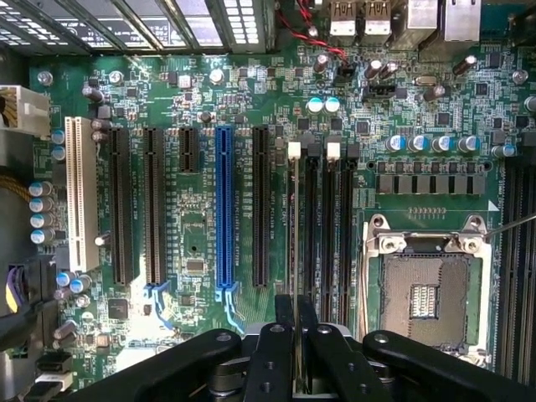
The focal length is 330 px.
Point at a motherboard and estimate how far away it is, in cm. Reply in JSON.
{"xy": [244, 180], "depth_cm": 19.2}
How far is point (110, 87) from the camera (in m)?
0.19
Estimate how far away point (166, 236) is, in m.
0.20
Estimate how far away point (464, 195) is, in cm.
18.8
